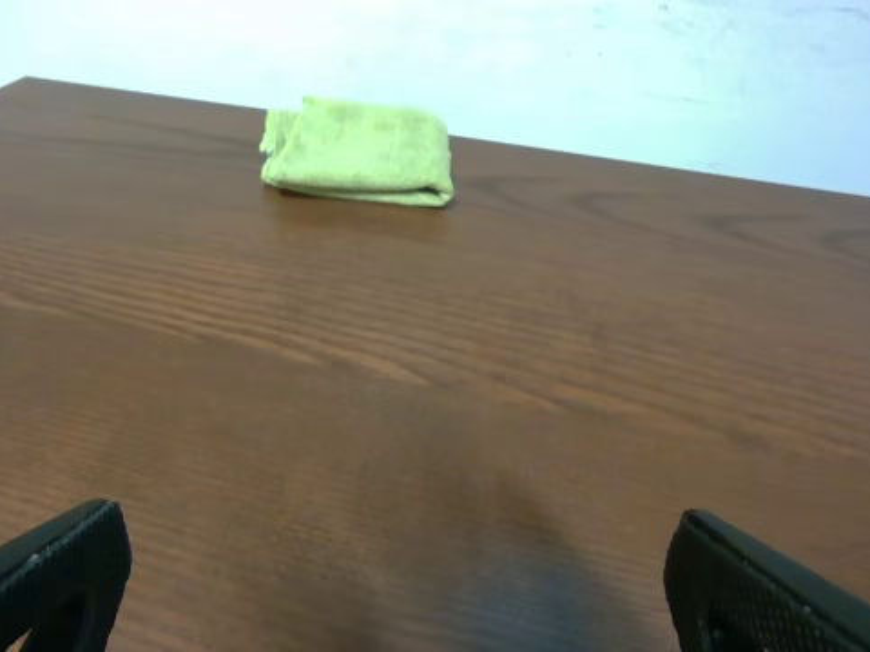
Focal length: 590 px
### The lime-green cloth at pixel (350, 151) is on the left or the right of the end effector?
left

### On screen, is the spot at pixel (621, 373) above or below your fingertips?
above

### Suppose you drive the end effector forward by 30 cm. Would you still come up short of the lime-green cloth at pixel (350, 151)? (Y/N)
Y

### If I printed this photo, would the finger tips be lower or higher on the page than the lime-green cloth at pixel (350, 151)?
lower

